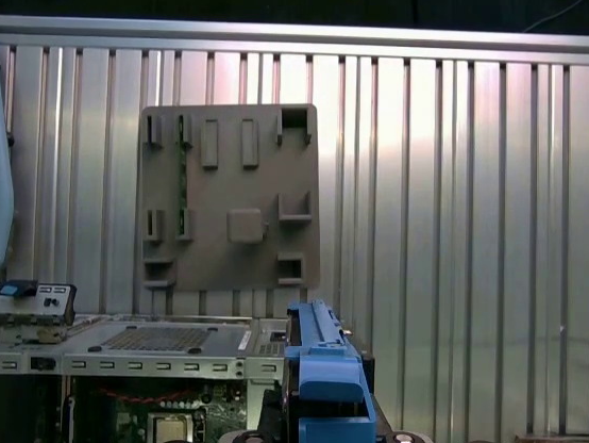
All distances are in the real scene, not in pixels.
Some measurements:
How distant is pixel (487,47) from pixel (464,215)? 8.3 inches
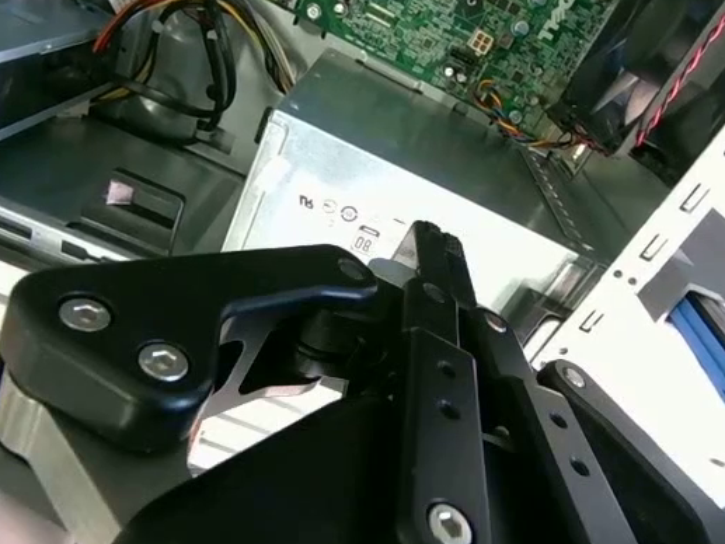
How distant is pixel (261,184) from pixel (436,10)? 6.4 inches
